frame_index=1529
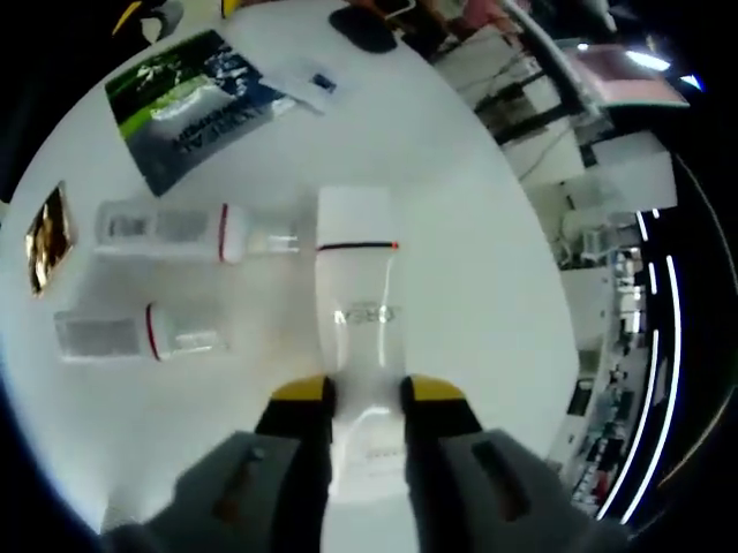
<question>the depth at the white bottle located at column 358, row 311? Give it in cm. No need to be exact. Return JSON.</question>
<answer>{"estimate_cm": 11}</answer>
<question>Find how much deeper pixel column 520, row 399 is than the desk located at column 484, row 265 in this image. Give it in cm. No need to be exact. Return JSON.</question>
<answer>{"estimate_cm": 4}</answer>
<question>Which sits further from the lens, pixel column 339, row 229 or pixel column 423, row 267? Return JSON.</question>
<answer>{"estimate": "pixel column 423, row 267"}</answer>
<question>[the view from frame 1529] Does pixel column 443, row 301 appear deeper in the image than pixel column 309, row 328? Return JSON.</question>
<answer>{"estimate": true}</answer>
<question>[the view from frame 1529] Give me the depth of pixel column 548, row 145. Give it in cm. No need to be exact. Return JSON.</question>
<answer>{"estimate_cm": 107}</answer>
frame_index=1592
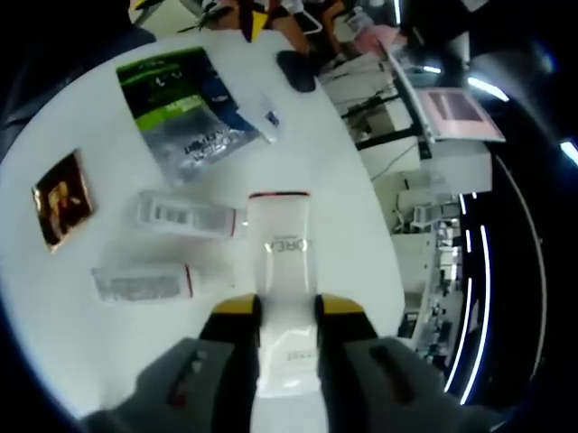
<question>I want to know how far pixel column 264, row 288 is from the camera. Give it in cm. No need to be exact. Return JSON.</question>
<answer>{"estimate_cm": 10}</answer>
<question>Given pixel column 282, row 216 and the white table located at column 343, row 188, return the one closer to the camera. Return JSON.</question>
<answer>{"estimate": "pixel column 282, row 216"}</answer>
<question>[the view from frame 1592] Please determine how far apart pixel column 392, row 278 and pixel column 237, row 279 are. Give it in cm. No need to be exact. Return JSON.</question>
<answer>{"estimate_cm": 56}</answer>
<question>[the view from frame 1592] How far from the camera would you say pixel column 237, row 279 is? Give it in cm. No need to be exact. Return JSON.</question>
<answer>{"estimate_cm": 18}</answer>
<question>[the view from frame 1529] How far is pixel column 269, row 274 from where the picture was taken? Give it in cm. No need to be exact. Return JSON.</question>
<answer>{"estimate_cm": 13}</answer>
